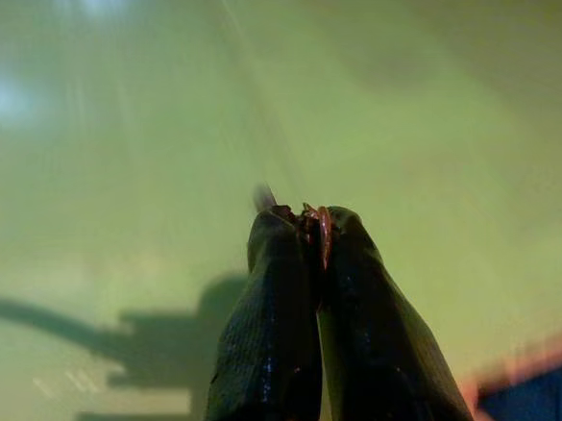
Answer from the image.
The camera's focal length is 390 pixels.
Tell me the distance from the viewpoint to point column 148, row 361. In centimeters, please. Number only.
12.1

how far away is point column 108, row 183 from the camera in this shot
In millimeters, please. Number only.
158

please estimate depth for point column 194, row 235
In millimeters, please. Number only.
146

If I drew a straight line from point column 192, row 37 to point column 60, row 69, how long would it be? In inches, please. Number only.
2.9

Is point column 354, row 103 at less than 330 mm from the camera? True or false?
True.

